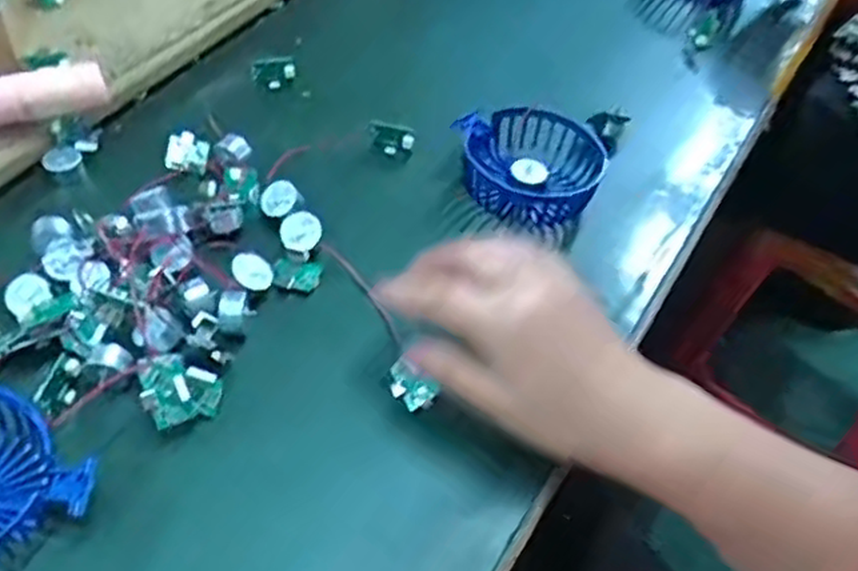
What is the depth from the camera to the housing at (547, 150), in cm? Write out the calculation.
Edges: (462, 162), (608, 162)
Real size parallel to the image plane ≈ 9.6 cm
Size in the image = 608 − 462 = 146 px
Focal length ≈ 780 px
Distance = focal length × real size / size in the image = 780 × 9.6 / 146 = 51.3 cm
